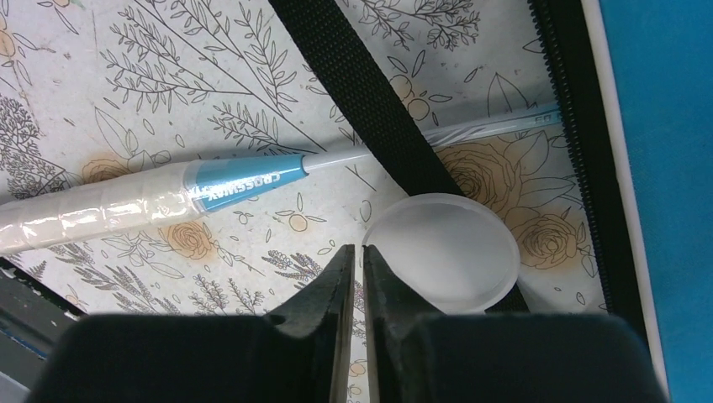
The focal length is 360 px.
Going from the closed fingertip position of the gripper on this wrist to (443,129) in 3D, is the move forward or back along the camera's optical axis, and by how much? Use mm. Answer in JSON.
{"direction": "back", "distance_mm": 22}

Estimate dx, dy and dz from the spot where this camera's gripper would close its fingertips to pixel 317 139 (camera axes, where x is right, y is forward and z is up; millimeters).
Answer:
(-17, 1, 46)

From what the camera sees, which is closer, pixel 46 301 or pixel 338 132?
pixel 338 132

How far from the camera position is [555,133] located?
5.18 inches

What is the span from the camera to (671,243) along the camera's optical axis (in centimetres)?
9.9

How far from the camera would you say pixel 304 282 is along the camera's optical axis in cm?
18.9

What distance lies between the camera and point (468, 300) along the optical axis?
0.16m

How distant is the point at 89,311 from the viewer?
0.24 m

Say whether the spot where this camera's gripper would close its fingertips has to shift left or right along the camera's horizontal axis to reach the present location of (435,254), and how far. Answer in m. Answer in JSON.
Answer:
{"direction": "right", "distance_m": 0.033}

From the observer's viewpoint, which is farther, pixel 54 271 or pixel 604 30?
pixel 54 271

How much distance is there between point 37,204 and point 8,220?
19mm

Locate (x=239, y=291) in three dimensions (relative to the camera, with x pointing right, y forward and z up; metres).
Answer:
(-0.067, 0.201, -0.048)

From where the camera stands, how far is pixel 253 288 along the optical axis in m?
0.20

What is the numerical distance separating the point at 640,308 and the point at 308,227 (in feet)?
0.42

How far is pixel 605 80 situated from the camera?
85 millimetres

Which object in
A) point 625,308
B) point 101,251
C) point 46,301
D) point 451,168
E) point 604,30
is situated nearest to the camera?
point 604,30

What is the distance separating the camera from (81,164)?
181 millimetres

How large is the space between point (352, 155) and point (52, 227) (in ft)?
0.49

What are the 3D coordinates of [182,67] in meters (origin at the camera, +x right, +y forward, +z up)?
(-0.073, 0.147, 0.056)

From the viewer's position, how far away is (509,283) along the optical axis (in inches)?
5.90

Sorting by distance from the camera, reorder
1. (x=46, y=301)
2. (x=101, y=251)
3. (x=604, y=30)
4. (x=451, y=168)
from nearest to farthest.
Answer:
(x=604, y=30) → (x=451, y=168) → (x=101, y=251) → (x=46, y=301)

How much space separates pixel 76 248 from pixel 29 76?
0.10 m

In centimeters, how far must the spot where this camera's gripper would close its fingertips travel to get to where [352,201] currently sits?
2.3

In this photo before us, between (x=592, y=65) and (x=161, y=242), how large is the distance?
0.665 ft

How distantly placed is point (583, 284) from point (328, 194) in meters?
0.12

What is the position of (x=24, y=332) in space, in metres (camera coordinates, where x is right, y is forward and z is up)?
(-0.242, 0.260, -0.092)
